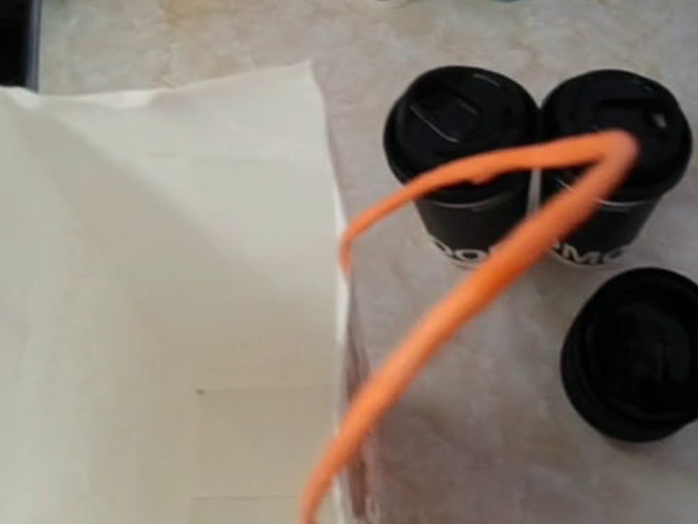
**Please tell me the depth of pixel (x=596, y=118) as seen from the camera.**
Approx. 381 mm

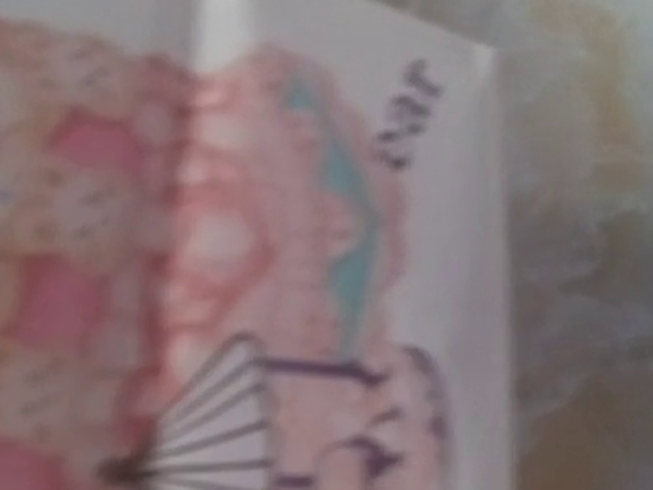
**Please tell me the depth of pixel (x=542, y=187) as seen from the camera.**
Approx. 192 mm

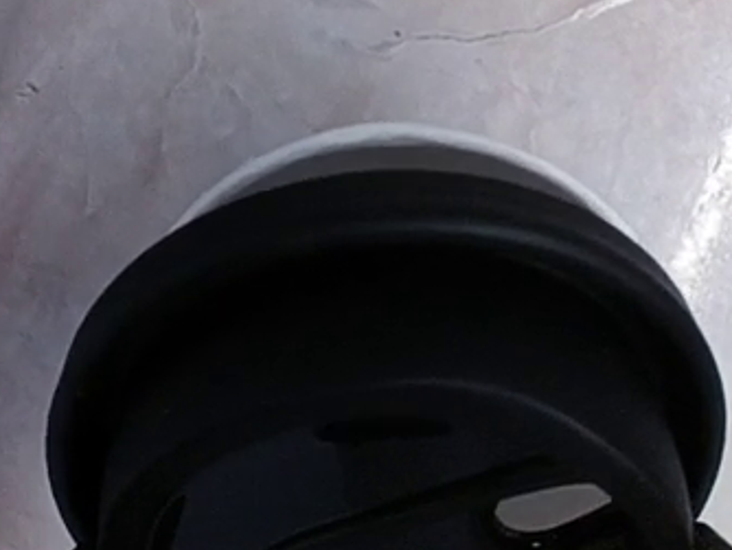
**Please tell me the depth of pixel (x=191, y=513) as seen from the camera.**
Approx. 81 mm

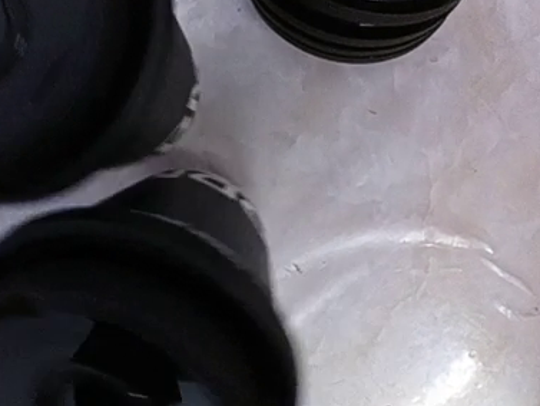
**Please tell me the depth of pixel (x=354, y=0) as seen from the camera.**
Approx. 145 mm

